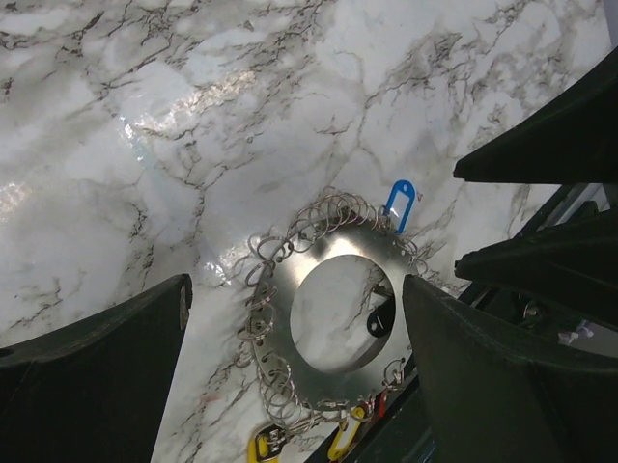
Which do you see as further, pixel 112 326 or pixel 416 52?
pixel 416 52

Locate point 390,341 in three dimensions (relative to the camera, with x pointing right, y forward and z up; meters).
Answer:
(0.060, 0.289, -0.081)

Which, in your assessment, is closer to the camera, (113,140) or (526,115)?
(113,140)

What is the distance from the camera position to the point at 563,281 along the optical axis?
0.524 feet

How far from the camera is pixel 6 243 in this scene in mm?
176

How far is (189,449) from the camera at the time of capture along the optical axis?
0.746ft

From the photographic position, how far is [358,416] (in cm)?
30.1

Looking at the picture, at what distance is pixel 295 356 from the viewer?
0.261m

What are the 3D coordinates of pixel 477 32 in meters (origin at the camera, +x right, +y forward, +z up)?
(0.155, 0.350, 0.191)

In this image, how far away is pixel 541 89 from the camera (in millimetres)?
412

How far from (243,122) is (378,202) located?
0.120 metres

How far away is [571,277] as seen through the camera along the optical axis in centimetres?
15.7

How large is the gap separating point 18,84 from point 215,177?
101 millimetres

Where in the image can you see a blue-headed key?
[399, 203]

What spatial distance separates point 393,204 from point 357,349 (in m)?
0.118

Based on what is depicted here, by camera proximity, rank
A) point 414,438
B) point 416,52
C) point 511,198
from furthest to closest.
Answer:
point 511,198 → point 414,438 → point 416,52

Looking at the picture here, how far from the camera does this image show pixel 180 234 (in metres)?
0.218

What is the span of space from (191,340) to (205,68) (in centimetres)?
16.1
